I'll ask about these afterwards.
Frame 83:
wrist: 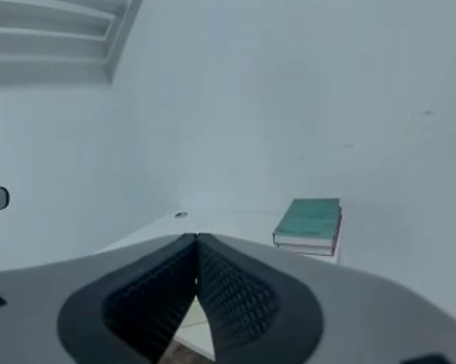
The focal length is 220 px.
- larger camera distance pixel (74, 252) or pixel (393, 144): Pixel (74, 252)
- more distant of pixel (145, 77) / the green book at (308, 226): Pixel (145, 77)
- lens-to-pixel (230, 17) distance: 73 cm
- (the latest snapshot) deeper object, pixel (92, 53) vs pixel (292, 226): Pixel (92, 53)
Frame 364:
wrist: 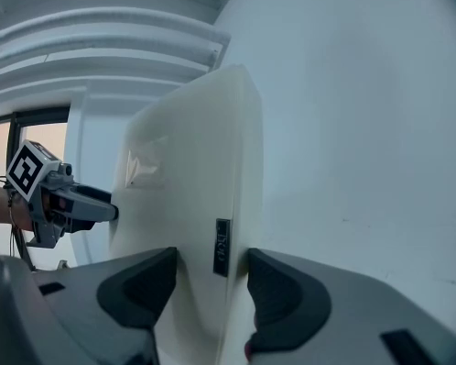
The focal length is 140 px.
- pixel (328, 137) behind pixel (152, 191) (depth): 18 cm
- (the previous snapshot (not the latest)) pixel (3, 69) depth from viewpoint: 69 cm
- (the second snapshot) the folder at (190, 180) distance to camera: 11 cm
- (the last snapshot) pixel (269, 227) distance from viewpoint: 48 cm
